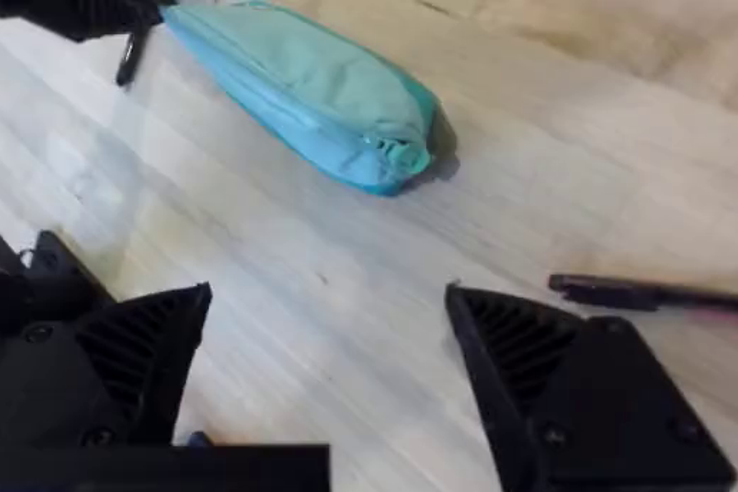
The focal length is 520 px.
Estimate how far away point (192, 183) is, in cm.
49.8
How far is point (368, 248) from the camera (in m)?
0.389
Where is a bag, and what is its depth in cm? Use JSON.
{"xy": [348, 109], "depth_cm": 30.7}
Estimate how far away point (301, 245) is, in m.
0.424
